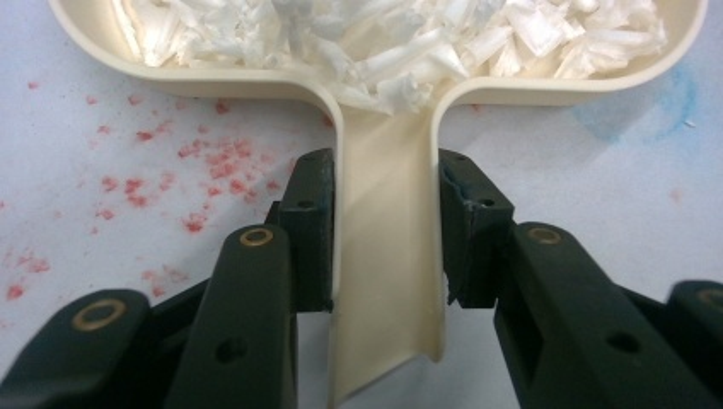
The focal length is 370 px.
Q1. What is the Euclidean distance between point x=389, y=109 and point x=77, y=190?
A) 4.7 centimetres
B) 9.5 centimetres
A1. B

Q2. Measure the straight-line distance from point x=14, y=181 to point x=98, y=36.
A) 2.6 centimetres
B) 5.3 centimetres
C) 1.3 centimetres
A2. B

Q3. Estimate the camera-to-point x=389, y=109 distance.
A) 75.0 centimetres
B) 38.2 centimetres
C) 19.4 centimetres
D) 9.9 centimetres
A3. D

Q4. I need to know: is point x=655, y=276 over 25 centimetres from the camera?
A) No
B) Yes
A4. A

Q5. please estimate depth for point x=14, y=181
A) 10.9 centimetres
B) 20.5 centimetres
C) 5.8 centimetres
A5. A

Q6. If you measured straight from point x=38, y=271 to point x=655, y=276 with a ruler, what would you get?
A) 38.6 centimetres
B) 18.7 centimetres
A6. B

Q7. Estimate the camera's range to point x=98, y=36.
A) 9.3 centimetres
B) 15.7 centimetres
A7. A

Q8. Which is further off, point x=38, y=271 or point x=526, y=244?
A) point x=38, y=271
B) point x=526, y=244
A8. A

